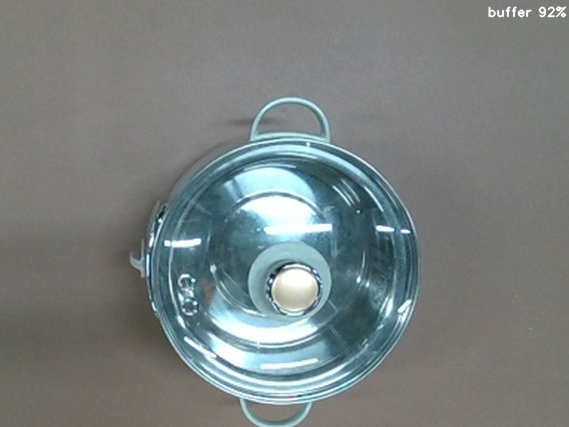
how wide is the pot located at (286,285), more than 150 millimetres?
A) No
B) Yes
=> B
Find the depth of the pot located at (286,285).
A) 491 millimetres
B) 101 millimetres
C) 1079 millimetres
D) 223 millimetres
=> A
